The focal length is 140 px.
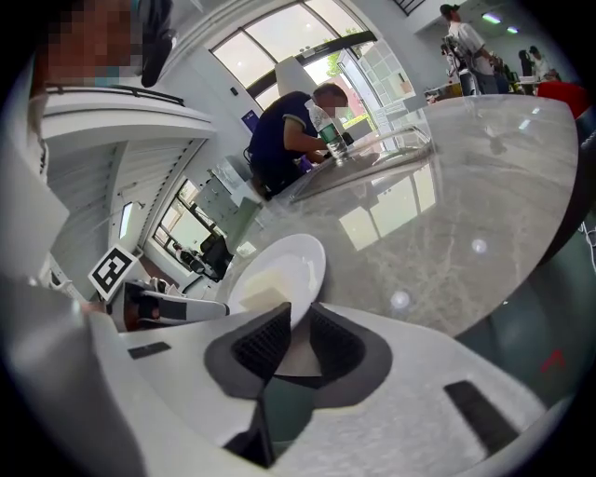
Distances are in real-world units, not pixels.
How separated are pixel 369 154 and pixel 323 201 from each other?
195 mm

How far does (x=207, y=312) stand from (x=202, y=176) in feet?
12.503

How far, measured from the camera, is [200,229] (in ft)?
12.637

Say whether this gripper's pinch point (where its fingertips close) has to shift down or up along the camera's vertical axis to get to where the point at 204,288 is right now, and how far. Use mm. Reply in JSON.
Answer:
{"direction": "down", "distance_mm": 1524}

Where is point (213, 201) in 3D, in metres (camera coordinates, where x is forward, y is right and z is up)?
(2.788, -1.919, 0.696)

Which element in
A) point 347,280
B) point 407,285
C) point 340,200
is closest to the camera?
point 407,285

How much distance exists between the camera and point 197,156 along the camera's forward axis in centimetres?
260.7

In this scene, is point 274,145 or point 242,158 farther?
point 242,158

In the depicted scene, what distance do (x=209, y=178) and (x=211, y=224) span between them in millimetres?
1553

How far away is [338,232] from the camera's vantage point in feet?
0.565

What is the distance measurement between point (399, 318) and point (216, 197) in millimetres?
3370

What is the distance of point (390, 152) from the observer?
25.0 centimetres

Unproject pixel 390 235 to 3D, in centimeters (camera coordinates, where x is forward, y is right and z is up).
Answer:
(12.1, 8.6, -0.2)

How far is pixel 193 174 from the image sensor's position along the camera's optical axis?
280.8 centimetres

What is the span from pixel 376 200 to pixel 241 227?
10.204 feet

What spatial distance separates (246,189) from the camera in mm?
2638

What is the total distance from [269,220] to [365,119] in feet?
6.339

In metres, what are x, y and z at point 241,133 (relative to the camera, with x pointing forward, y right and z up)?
(2.464, -1.233, 2.092)

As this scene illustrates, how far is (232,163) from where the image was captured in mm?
2499

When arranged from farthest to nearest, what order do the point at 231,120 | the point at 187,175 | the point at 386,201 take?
1. the point at 187,175
2. the point at 231,120
3. the point at 386,201

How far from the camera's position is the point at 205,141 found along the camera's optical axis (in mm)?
2453

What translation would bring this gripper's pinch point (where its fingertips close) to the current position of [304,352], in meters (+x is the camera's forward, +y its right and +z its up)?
(-0.015, 0.010, -0.042)

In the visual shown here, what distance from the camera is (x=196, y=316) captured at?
0.126 m

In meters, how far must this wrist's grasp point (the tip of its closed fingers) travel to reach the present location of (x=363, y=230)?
0.104

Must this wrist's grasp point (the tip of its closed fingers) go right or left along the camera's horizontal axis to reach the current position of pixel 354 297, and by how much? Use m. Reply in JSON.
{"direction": "right", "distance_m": 0.049}

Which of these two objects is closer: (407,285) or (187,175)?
(407,285)

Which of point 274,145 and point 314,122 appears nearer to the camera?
point 314,122
